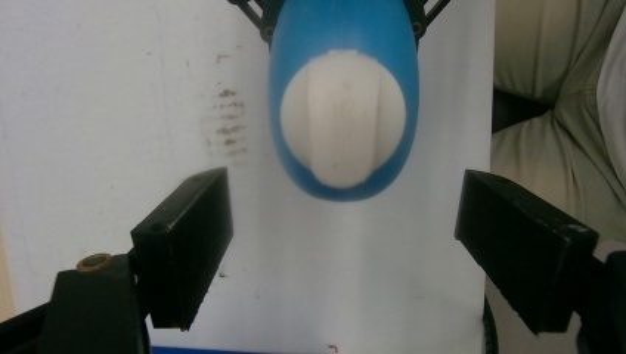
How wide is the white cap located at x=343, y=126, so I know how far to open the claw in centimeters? Around 3.2 cm
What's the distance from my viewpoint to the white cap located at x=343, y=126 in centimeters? Around 7.7 cm
